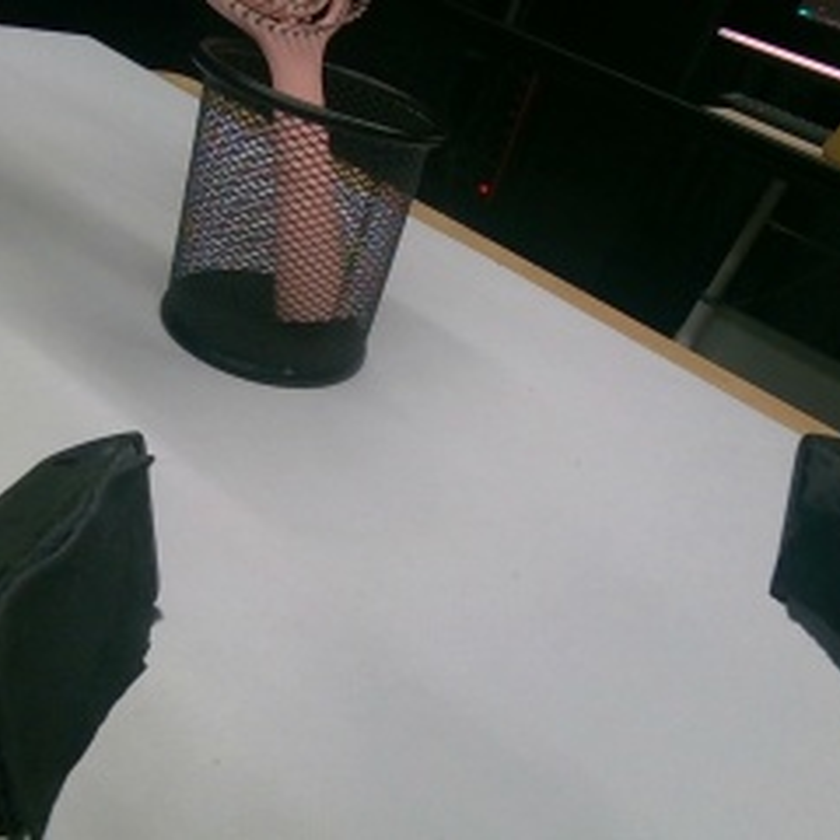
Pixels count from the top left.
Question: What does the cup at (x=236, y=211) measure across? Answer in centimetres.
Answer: 7.5 cm

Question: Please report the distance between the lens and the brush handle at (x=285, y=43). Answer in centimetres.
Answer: 27.1 cm

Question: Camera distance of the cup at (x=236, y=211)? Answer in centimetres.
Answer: 25.0 cm

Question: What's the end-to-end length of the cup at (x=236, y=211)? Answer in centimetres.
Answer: 12.3 cm

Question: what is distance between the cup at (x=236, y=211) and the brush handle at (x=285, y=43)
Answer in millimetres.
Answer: 71 mm

